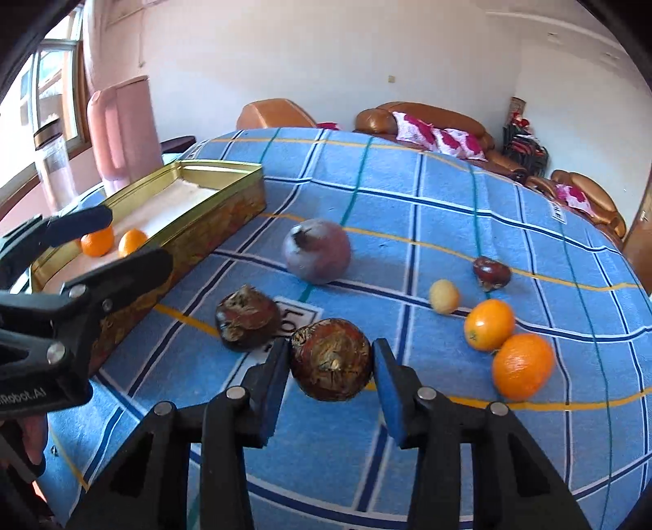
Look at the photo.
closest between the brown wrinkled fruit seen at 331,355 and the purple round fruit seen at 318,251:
The brown wrinkled fruit.
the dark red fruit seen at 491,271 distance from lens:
7 in.
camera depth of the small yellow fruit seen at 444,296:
7 in.
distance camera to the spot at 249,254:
9 in.
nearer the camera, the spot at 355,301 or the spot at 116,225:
The spot at 355,301.
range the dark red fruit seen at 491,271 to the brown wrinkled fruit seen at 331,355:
7 in.
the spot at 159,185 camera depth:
12 in.
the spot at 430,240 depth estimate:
10 in.
